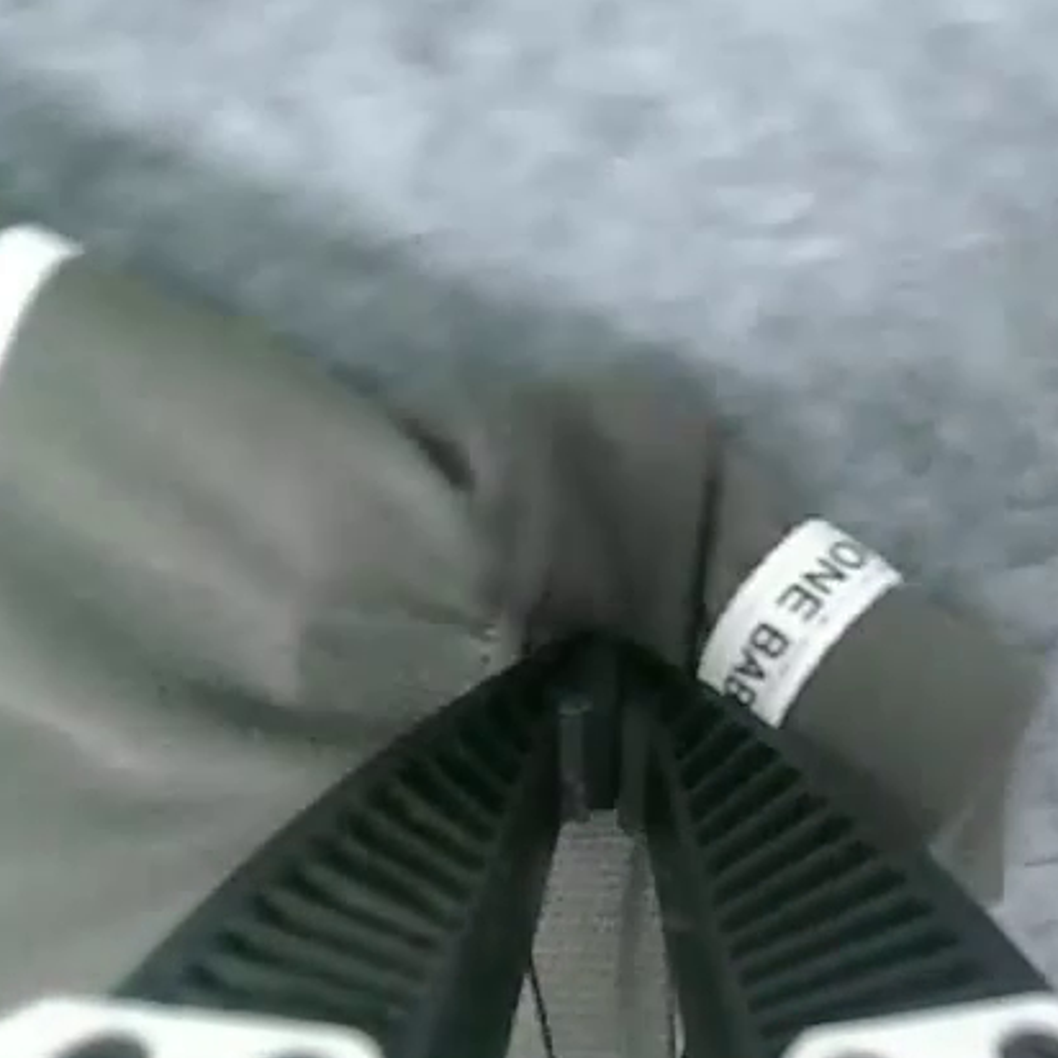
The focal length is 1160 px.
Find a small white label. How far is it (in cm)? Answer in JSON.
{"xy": [789, 615], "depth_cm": 11.9}
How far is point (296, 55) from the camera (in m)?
0.110
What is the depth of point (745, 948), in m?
0.087
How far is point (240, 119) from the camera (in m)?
0.112
